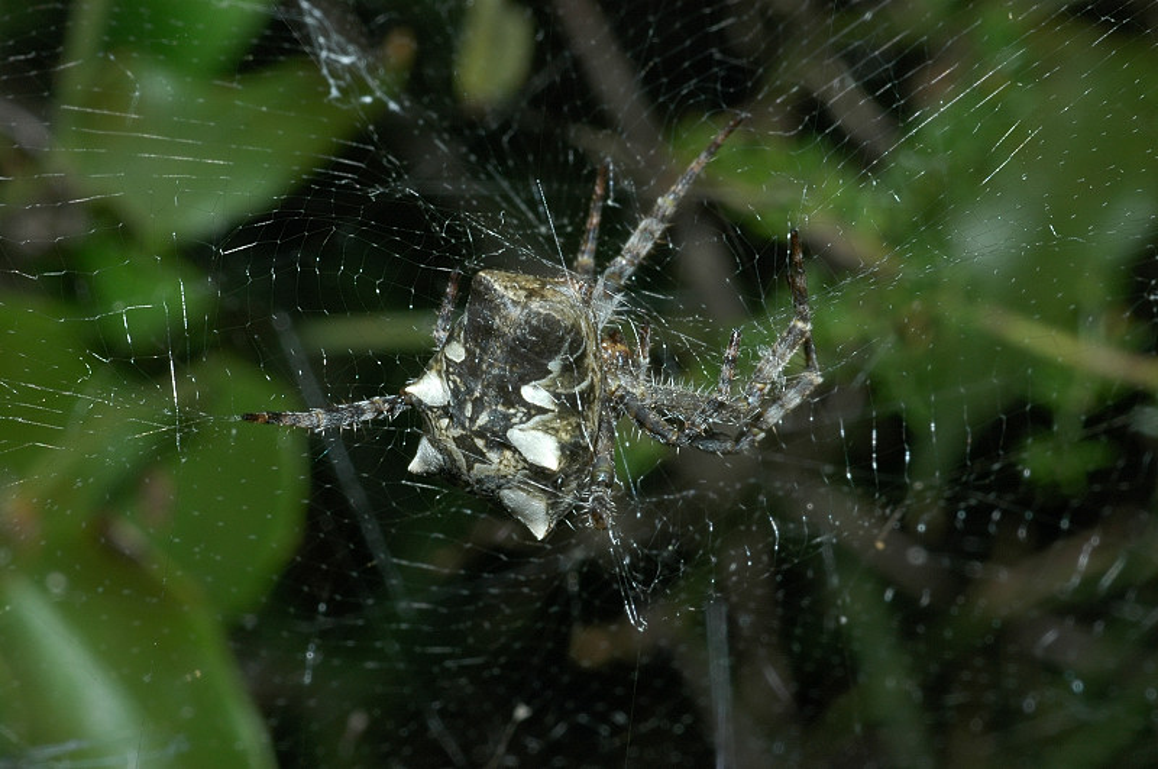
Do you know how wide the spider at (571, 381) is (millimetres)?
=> The spider at (571, 381): about 19 millimetres.
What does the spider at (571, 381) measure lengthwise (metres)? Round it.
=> Roughly 0.03 metres.
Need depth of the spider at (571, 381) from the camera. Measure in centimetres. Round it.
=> That's 6 centimetres.
